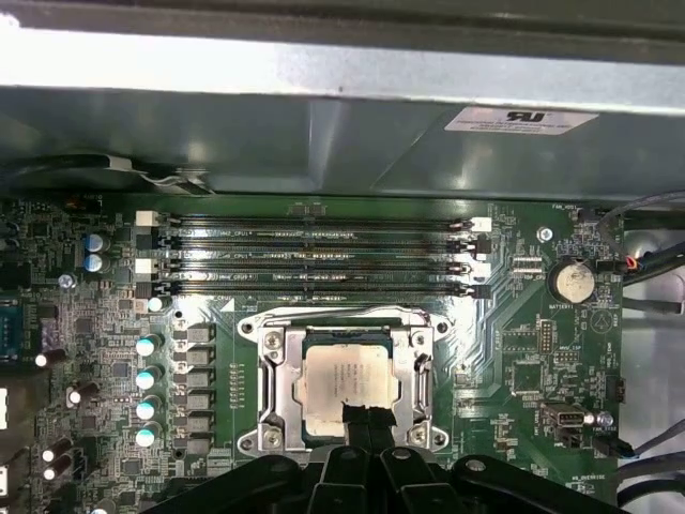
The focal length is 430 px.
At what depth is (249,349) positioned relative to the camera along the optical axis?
20.3cm

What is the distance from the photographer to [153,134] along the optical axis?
12.4cm

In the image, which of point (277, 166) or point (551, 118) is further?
point (277, 166)

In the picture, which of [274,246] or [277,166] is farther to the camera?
[274,246]

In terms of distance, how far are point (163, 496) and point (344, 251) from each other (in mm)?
145

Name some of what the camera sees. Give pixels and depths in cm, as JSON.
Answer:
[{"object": "cpu", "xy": [340, 377], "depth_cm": 19.9}, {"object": "open metal-framed socket", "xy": [275, 375], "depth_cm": 20.0}]

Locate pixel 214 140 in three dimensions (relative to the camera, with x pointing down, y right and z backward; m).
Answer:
(-0.037, -0.038, -0.127)

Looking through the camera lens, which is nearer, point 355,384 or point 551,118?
point 551,118

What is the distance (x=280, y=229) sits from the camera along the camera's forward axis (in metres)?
0.20

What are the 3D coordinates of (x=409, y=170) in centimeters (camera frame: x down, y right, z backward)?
(-3.2, 2.4, -14.8)

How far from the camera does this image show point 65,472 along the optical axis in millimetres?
197

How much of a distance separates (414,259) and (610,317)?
110 mm

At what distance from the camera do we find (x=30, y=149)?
0.13 meters

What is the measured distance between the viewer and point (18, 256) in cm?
19.2

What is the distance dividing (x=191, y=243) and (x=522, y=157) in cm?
14.5

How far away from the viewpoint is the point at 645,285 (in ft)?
0.78

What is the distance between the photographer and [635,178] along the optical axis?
15.2cm

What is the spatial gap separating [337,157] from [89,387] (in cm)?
15.7
